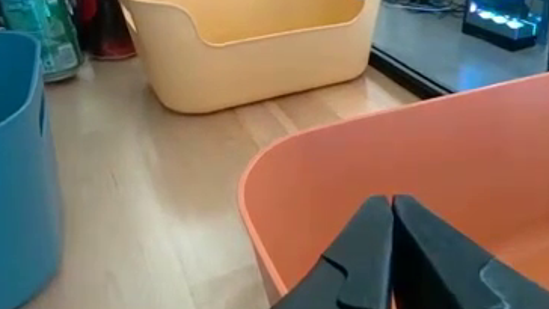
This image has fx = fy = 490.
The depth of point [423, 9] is 377 centimeters.
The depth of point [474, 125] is 26 centimeters.
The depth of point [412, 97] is 51 centimeters.
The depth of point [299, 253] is 24 centimeters.
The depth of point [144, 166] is 43 centimeters.
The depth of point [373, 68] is 58 centimeters.
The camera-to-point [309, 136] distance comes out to 22 centimeters.
